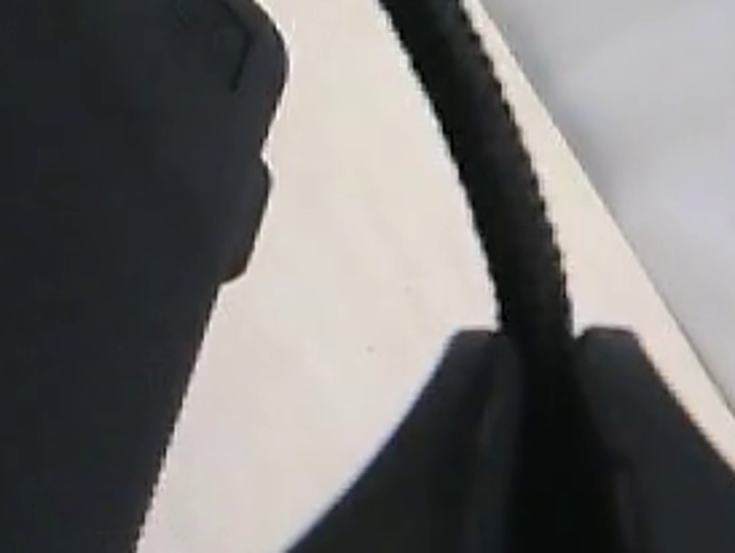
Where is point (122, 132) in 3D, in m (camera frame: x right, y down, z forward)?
(-0.037, -0.022, 0.206)

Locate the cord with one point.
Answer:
[433, 38]

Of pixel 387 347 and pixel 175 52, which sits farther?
pixel 387 347

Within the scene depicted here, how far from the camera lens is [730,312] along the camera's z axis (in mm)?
525

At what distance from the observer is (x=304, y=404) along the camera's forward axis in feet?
1.04

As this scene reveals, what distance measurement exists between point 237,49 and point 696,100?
300 millimetres

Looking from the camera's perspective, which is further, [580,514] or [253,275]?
[253,275]

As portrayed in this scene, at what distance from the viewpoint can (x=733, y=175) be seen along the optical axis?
1.655 feet

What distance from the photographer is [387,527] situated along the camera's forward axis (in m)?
0.08

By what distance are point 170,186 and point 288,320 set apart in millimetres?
121

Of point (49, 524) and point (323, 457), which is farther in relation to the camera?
point (323, 457)

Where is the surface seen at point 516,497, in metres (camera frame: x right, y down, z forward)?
(0.011, 0.016, 0.099)

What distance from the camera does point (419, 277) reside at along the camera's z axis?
0.39 metres

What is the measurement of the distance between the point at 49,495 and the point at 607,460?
0.310 ft

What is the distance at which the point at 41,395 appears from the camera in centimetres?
17.3

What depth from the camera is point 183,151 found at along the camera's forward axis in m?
0.22

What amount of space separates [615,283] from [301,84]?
176 mm

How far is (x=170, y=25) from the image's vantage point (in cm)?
22.7
